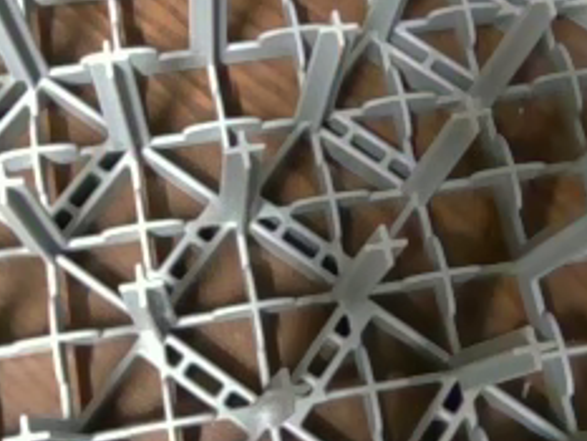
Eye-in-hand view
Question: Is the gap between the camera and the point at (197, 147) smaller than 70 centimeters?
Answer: yes

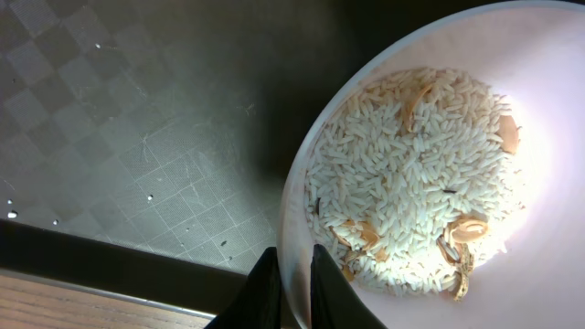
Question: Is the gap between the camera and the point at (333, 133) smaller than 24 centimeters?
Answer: yes

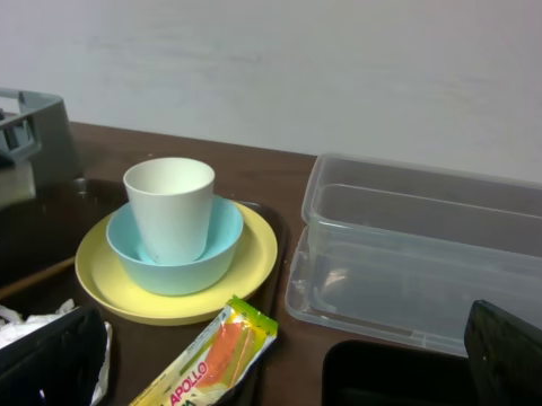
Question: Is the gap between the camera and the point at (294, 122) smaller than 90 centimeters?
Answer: yes

